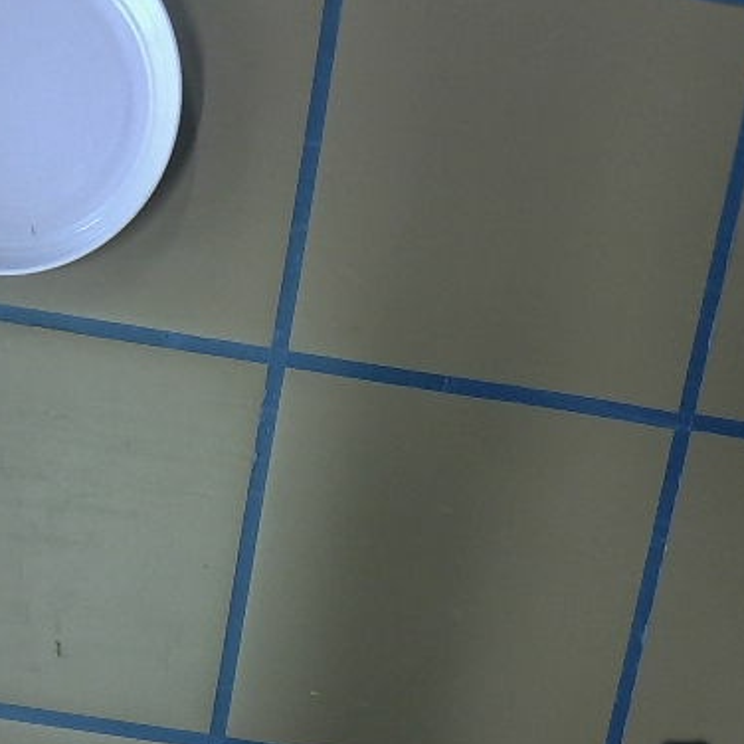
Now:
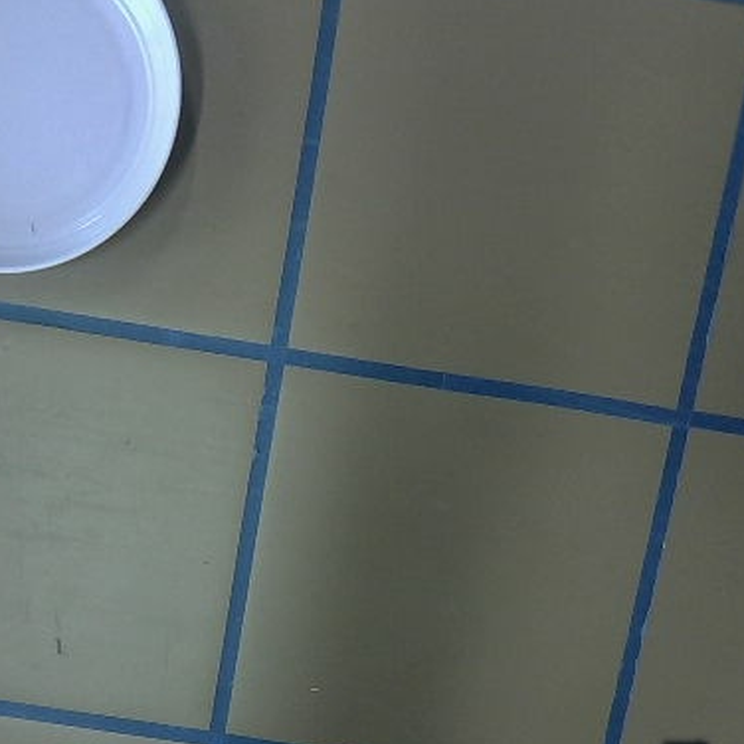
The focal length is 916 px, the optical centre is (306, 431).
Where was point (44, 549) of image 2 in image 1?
[44, 551]
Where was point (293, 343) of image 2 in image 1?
[294, 345]
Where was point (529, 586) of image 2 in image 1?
[530, 590]
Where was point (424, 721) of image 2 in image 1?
[424, 724]
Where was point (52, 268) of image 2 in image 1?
[52, 270]
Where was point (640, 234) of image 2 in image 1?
[642, 237]
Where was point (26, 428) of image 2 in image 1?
[26, 430]
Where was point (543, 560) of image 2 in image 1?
[544, 564]
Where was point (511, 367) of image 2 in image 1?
[512, 370]
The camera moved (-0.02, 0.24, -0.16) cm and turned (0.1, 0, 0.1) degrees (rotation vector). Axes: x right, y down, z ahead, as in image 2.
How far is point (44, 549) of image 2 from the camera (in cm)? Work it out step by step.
Match in image 1: (44, 551)
Lens distortion: small
Without the rotation = (44, 551) rotated by (-0.1, 0, -0.1) degrees = (44, 553)
Parallax in y = 553 - 549 = 4 px, too small to triangulate
Estimated depth ~ 54.7 cm
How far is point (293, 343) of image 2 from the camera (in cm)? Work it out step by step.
Match in image 1: (294, 345)
Lens distortion: small
Without the rotation = (294, 345) rotated by (-0.1, 0, -0.1) degrees = (294, 347)
Parallax in y = 347 - 343 = 4 px, too small to triangulate
Estimated depth ~ 53.3 cm
